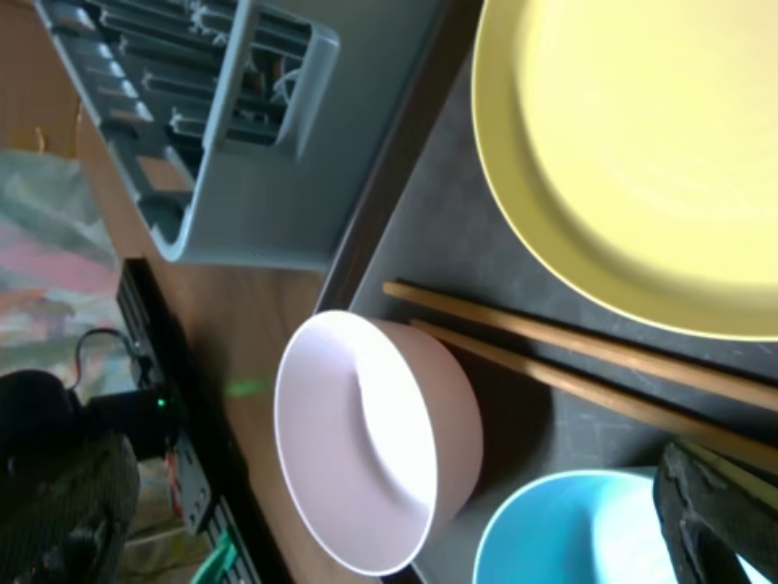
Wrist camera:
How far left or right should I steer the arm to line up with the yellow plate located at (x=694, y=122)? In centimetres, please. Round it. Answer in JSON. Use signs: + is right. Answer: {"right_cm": 10}
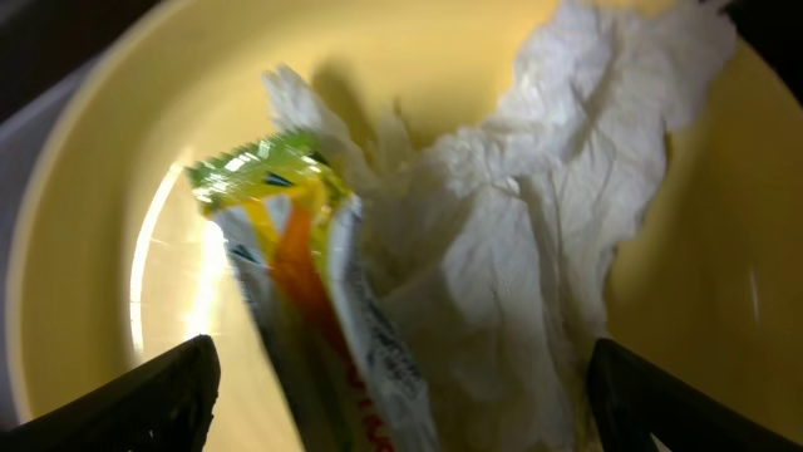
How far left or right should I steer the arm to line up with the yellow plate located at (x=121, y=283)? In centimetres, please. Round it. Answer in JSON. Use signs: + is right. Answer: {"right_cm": -8}
